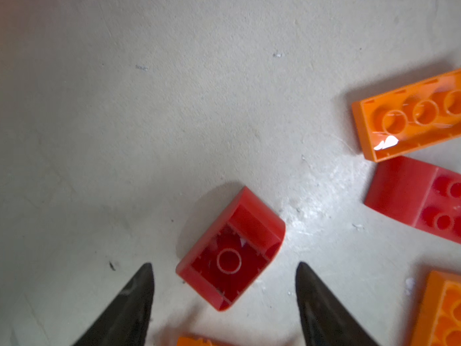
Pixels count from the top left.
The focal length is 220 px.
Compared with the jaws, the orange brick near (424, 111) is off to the right.
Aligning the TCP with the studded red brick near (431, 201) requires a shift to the right.
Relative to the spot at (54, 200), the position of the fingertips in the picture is lower.
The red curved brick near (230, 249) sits 0.02 m from the gripper's fingertips.
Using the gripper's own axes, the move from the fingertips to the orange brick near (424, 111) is 0.11 m to the right, 0.05 m up and 0.05 m forward.
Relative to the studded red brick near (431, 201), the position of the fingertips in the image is lower.
